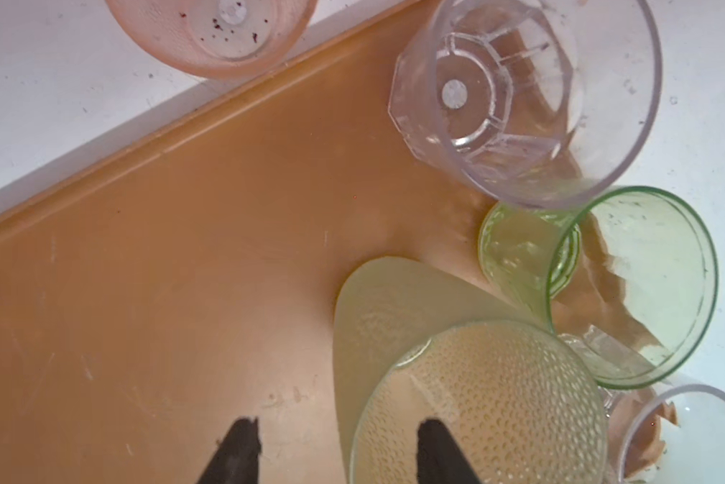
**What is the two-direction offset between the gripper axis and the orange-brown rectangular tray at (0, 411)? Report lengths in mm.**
left: 158, down: 108

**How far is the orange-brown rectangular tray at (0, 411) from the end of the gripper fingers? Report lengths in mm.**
216

